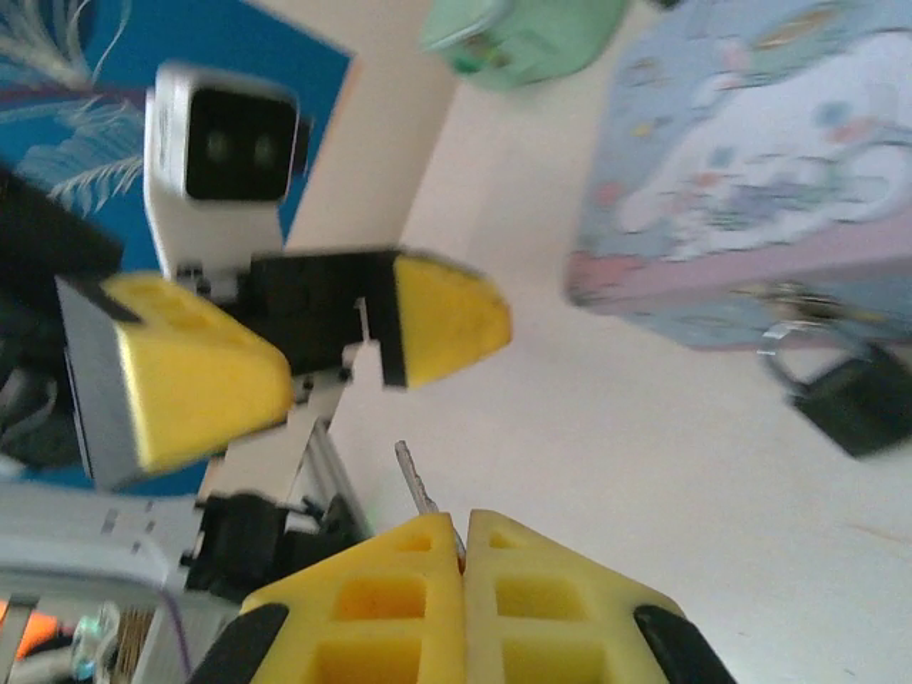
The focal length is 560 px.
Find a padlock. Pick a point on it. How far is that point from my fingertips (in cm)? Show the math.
Where the fingertips would meet: at (461, 542), depth ≈ 9.4 cm
Padlock: at (859, 402), depth ≈ 17.1 cm
Forward = object depth − fingertip depth = 17.1 − 9.4 = 7.7 cm
Right of the fingertips ≈ 12.5 cm
Down from the fingertips ≈ -1.5 cm
Straight-line distance = √(forward² + right² + down²) = √(7.7² + 12.5² + (-1.5)²) = 14.8 cm
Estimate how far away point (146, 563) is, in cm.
44.4
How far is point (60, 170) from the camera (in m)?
0.642
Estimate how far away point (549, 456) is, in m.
0.333
